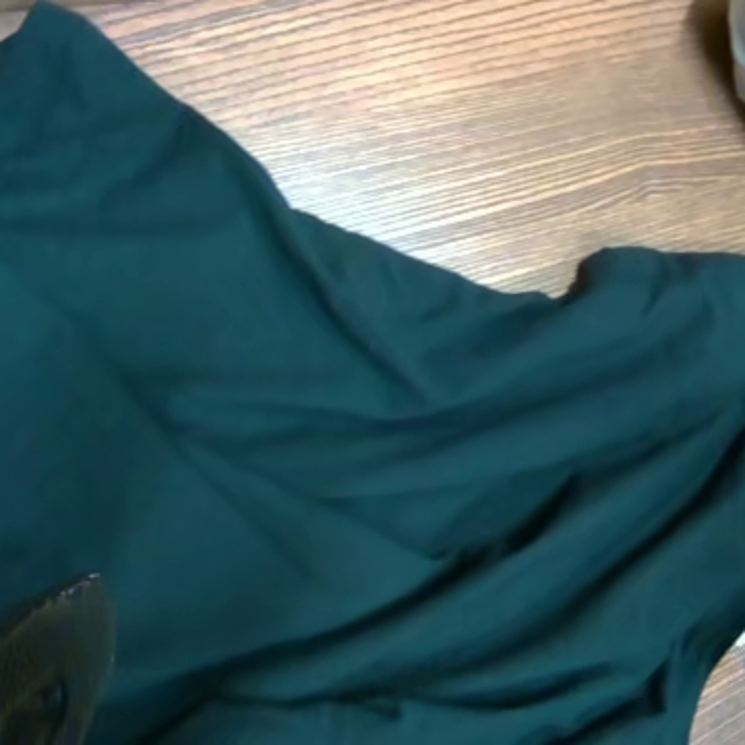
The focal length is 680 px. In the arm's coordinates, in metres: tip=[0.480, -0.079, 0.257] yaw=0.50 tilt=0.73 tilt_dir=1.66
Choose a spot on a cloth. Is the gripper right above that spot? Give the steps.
Cloth: pixel (425, 493)
Spot straight below the gripper: (257, 539)
Gap right in the picture ≈ 0.087 m
Gap up in the picture ≈ 0.024 m
Picture right, in the arm's axes = (cos(yaw), sin(yaw)) = (cos(0.50), sin(0.50)) = (0.878, 0.479)
Picture up, in the arm's axes = (-sin(yaw), cos(yaw)) = (-0.479, 0.878)
Move = gap right × picture right + gap up × picture up = 0.087 × (0.878, 0.479) + 0.024 × (-0.479, 0.878) = (0.065, 0.063) m
Goal = tip + move = (0.480, -0.079) + (0.065, 0.063) = (0.545, -0.016) m
Length of the move = √(0.065² + 0.063²) = 0.091 m
Lined up (within 0.02 m)? 0.091 ≥ 0.02, so no
